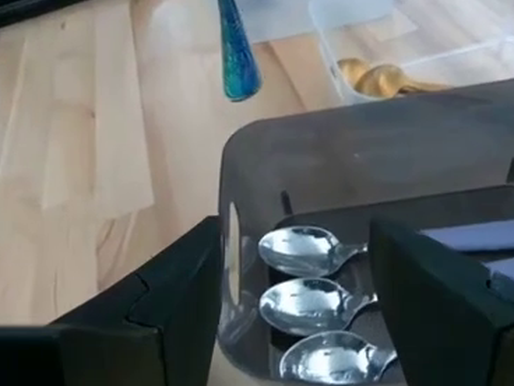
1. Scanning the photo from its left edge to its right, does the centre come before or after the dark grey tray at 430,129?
before
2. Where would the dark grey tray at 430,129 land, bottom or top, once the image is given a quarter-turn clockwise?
bottom
